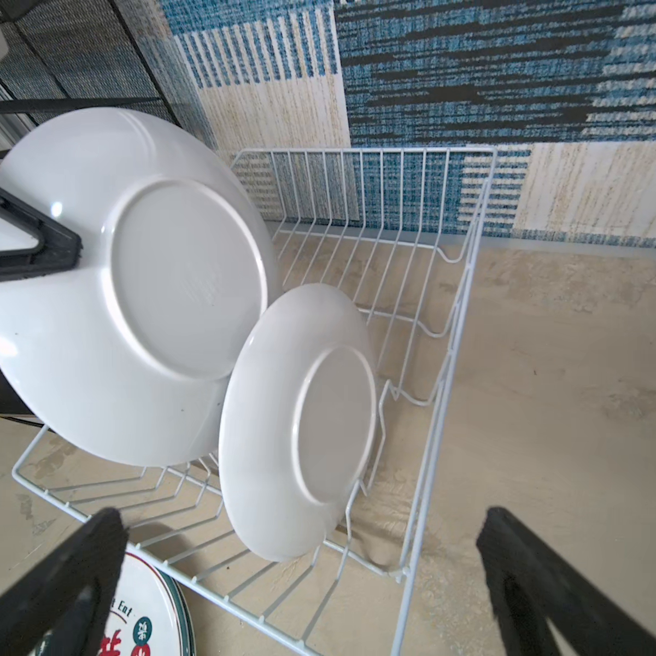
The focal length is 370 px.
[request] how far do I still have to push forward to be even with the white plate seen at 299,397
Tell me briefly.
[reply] About 143 mm along the axis.
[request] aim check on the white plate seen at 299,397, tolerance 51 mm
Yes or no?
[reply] No
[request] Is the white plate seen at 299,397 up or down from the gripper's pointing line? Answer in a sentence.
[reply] It's down.
